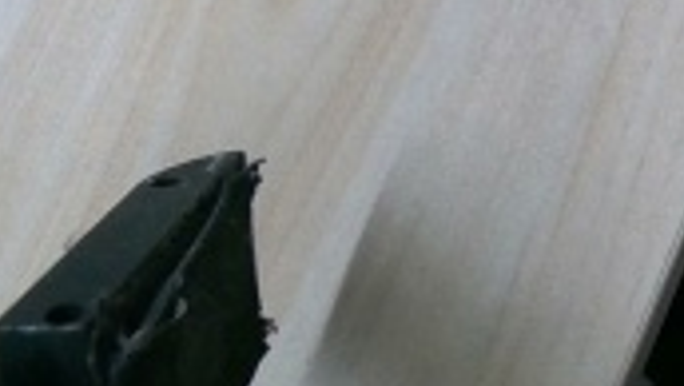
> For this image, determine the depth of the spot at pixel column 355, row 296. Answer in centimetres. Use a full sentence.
The z-distance from the camera to the spot at pixel column 355, row 296 is 11.6 cm.
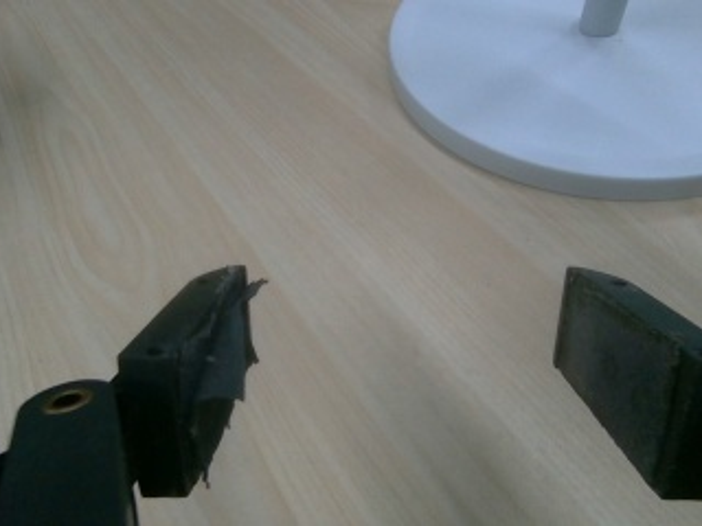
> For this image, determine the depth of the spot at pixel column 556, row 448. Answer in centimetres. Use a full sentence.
The z-distance from the camera to the spot at pixel column 556, row 448 is 14.1 cm.
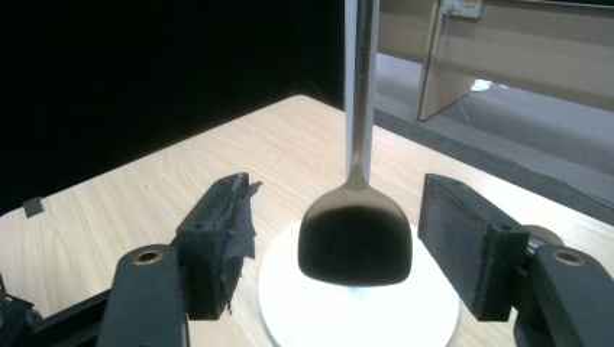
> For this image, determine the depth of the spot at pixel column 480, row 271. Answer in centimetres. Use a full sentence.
The z-distance from the camera to the spot at pixel column 480, row 271 is 7.3 cm.
